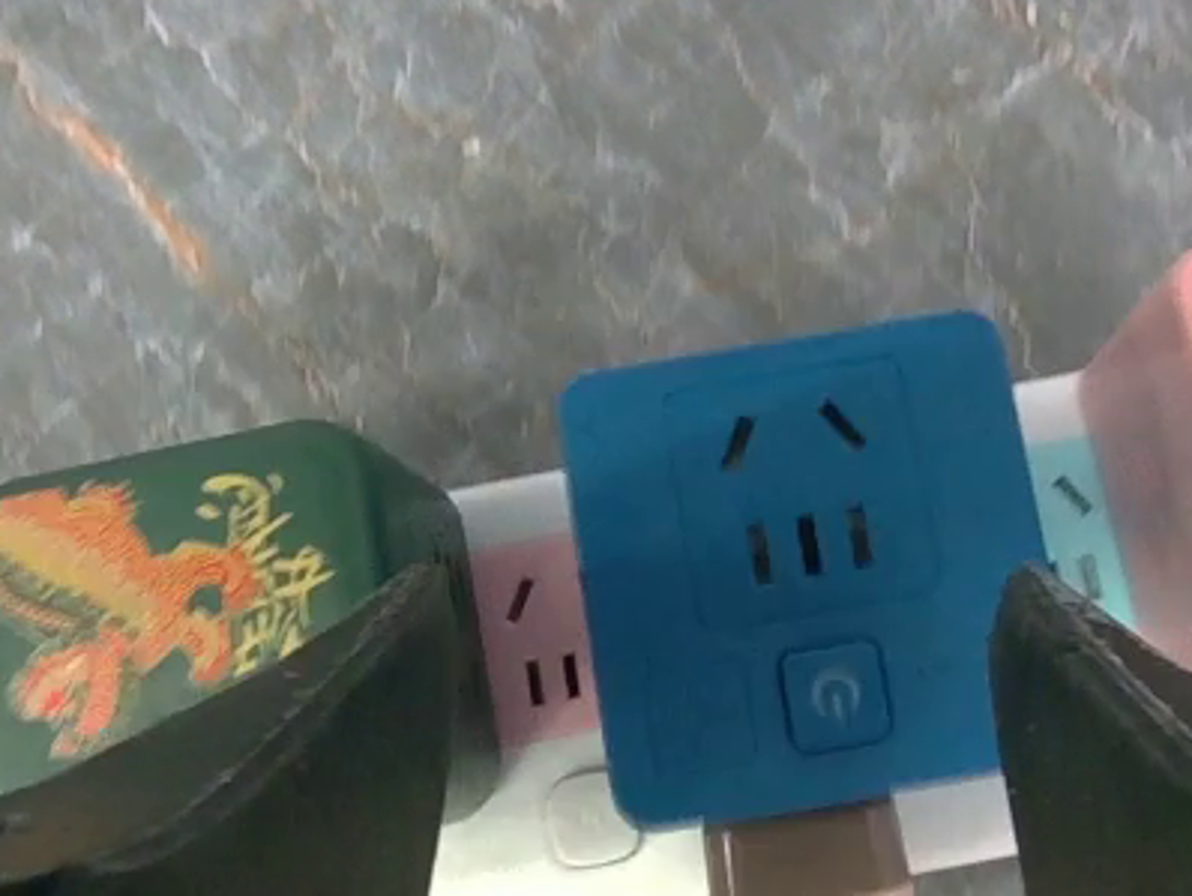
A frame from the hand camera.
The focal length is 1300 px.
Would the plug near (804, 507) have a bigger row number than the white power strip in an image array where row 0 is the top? No
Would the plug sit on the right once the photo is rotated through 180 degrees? No
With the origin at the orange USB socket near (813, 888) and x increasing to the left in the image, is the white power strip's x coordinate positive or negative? Positive
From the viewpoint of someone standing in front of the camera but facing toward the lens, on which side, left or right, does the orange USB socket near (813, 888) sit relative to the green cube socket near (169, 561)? Left
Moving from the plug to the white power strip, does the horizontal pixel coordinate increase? No
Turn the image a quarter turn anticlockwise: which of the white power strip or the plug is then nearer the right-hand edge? The white power strip
